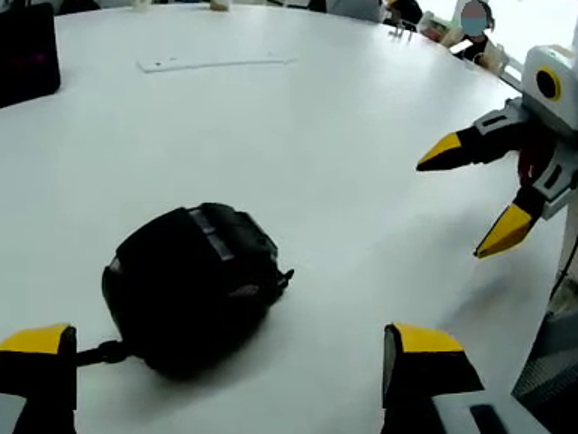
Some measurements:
the spot at column 332, row 377 depth (from camera): 18.8cm
the spot at column 243, row 123 z distance from camera: 36.3cm
camera-to-spot at column 192, row 201 distance: 26.0cm
